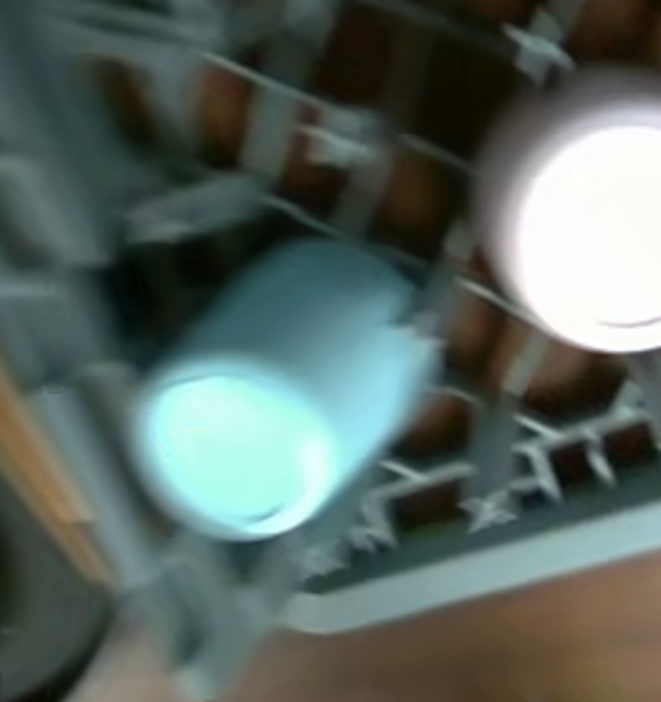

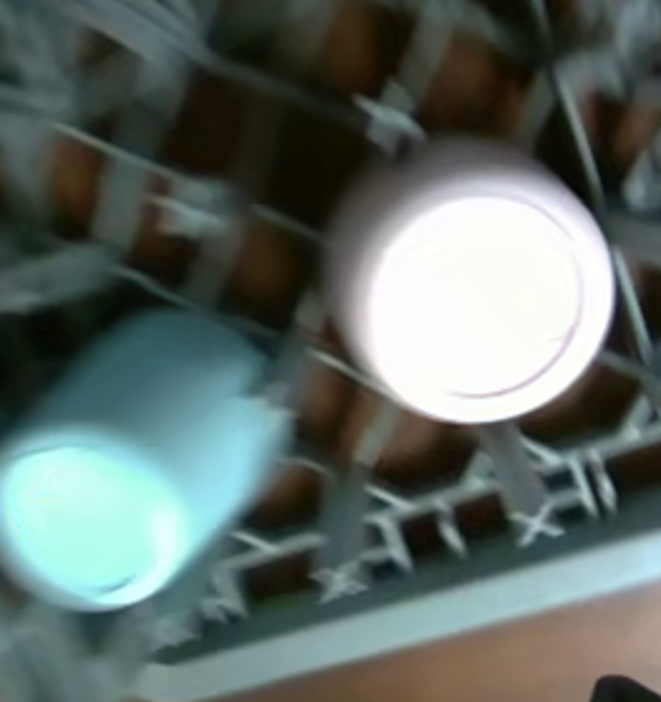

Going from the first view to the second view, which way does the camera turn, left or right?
right
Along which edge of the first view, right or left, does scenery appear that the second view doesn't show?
left
